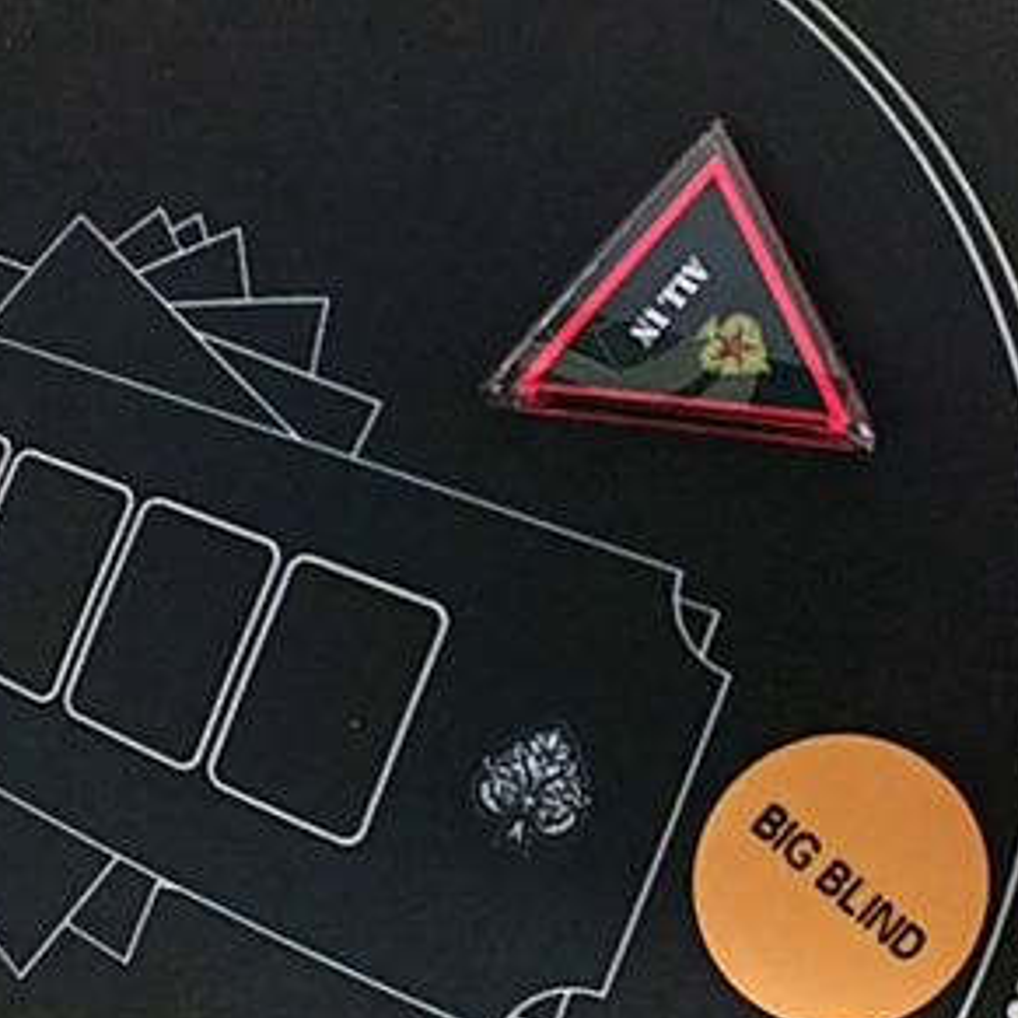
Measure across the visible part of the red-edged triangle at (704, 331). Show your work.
Actual size ≈ 5.3 cm
Opposite edges: (536, 415), (799, 284)
Apparent size = sqrt((799 - 536)^2 + (415 - 284)^2) = 294 px
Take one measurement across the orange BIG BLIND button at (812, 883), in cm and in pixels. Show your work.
Actual size ≈ 4.8 cm
Opposite edges: (697, 883), (988, 883)
Apparent size = 988 - 697 = 291 px
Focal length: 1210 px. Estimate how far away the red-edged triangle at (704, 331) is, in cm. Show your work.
Distance = focal length * actual size / apparent size = 1210 * 5.3 / 294 = 21.8 cm
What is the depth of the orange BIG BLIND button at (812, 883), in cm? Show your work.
Distance = focal length * actual size / apparent size = 1210 * 4.8 / 291 = 20.0 cm
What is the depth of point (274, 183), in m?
0.236
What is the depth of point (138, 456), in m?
0.227
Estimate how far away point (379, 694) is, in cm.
21.2
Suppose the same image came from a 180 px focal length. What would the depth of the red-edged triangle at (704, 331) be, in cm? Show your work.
Distance = focal length * actual size / apparent size = 180 * 5.3 / 294 = 3.2 cm
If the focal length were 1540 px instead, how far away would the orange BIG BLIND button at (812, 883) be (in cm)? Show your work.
Distance = focal length * actual size / apparent size = 1540 * 4.8 / 291 = 25.4 cm
